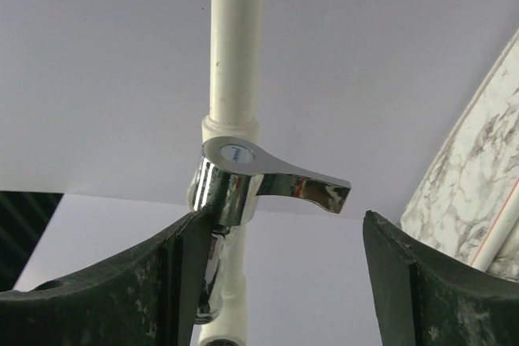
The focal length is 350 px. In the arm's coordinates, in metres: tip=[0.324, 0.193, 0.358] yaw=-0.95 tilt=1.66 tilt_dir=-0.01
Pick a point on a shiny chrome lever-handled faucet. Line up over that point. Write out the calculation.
Shiny chrome lever-handled faucet: at (240, 174)
Going straight down, the gripper lands at: (285, 220)
Error right in the image ≈ 0.018 m (measured parallel to the ground, though from here the point appears left of the landing spot)
Error up in the image ≈ 0.002 m
Image right, in the arm's axes = (cos(yaw), sin(yaw)) = (cos(-0.95), sin(-0.95)) = (0.582, -0.813)
Image up, in the arm's axes = (-sin(yaw), cos(yaw)) = (0.813, 0.582)
Move = error right · image right + error up · image up = 0.018 · (0.582, -0.813) + 0.002 · (0.813, 0.582) = (0.012, -0.013) m
New position = tip + move = (0.324, 0.193) + (0.012, -0.013) = (0.336, 0.180) m
Length of the move = √(0.012² + (-0.013)²) = 0.018 m
Already lined up (within 0.02 m)? 0.018 < 0.02, so yes
